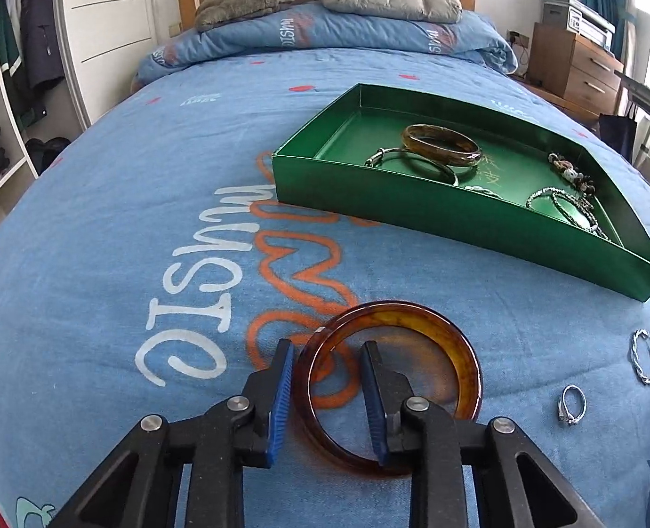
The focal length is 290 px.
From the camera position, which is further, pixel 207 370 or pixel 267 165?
pixel 267 165

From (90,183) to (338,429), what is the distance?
368 mm

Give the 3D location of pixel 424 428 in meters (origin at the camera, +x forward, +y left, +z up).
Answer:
(0.063, -0.026, -0.042)

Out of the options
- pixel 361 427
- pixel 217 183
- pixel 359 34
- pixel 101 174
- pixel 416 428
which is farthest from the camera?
pixel 359 34

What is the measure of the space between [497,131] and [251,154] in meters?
0.28

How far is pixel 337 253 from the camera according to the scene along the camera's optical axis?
0.15 meters

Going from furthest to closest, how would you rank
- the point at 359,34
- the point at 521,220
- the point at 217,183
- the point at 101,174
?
the point at 359,34 → the point at 101,174 → the point at 217,183 → the point at 521,220

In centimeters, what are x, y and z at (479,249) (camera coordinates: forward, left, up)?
(15.4, -9.1, 0.9)

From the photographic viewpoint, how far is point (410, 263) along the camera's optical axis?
149 mm

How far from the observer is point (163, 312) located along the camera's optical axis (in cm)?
13.4

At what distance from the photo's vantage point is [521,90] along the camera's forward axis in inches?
23.80

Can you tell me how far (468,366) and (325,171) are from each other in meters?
0.12

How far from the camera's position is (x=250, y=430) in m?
0.07

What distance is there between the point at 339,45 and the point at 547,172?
0.94 metres

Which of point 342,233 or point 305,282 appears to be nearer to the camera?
point 305,282

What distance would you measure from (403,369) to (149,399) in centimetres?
11.4

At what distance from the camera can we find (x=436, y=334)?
118 mm

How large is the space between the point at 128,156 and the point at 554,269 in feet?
1.45

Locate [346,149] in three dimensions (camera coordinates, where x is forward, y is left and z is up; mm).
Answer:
(235, -18, 98)

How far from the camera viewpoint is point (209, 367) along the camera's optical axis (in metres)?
0.12

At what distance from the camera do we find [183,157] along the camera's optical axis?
0.828ft

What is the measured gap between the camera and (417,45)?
0.81 metres
